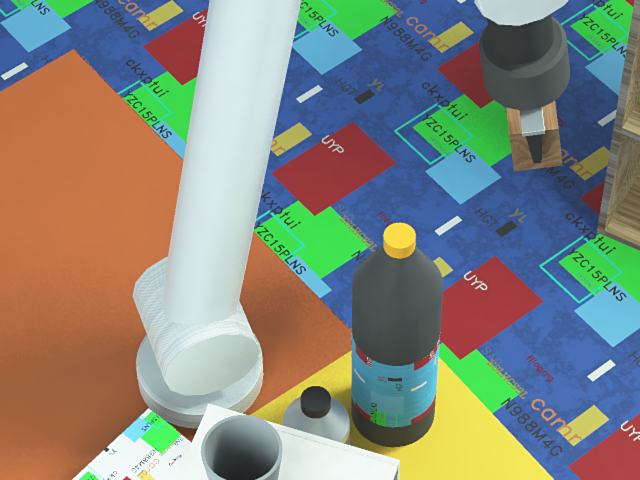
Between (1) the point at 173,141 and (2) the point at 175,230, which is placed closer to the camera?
(2) the point at 175,230

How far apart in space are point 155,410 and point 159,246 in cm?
22.1

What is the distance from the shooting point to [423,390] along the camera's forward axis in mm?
2153

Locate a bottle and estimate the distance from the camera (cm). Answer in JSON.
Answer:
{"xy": [395, 340], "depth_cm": 206.2}

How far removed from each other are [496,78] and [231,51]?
30.0 centimetres

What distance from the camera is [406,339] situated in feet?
6.764

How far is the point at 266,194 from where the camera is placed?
11.656 ft

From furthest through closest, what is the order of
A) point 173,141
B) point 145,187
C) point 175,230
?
point 173,141
point 145,187
point 175,230

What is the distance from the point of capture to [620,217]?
3503mm

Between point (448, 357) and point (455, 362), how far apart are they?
14 millimetres

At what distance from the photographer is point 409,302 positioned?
202.8 centimetres

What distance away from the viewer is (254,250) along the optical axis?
7.791 feet

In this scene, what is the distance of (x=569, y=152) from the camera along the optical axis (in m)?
3.601

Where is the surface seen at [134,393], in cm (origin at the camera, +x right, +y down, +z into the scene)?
(-19.7, 16.3, 226.5)

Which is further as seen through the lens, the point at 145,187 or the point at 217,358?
the point at 145,187

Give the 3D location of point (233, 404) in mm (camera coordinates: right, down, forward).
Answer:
(-90, 171, 2218)

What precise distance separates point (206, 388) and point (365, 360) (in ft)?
0.603

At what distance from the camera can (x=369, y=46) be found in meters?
3.745
